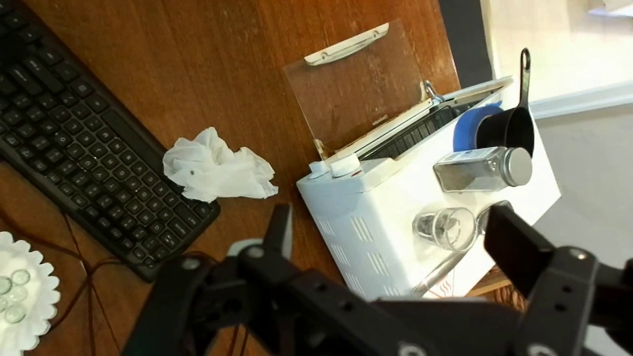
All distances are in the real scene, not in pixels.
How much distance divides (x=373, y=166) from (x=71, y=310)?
1.355ft

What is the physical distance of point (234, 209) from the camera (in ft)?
1.807

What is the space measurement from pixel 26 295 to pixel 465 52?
2.153 metres

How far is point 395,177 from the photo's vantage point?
44.5 cm

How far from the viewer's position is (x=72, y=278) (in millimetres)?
452

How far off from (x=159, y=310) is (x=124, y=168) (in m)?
0.432

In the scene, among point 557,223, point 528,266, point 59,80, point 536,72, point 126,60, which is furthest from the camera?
point 536,72

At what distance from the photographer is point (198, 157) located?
1.630ft

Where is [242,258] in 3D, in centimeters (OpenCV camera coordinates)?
(-2.4, 2.4, 11.2)

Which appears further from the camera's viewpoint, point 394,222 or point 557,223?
point 557,223

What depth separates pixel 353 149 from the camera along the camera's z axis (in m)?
0.625

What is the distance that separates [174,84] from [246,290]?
1.562ft

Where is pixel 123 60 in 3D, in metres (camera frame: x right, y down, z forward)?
(-0.263, -0.160, 0.488)

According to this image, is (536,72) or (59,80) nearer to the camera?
(59,80)

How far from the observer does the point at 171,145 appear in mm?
513

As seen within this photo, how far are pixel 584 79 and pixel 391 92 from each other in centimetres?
263.2

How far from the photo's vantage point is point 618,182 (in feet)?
5.685

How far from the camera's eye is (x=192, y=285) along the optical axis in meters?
0.098

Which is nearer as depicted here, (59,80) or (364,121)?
(59,80)

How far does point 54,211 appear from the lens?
1.460 ft

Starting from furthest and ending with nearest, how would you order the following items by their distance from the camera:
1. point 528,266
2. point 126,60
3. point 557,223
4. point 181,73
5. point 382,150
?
point 557,223 → point 382,150 → point 181,73 → point 126,60 → point 528,266

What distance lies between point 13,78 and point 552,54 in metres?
2.864

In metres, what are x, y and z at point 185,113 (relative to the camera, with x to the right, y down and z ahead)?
(-0.192, -0.094, 0.523)
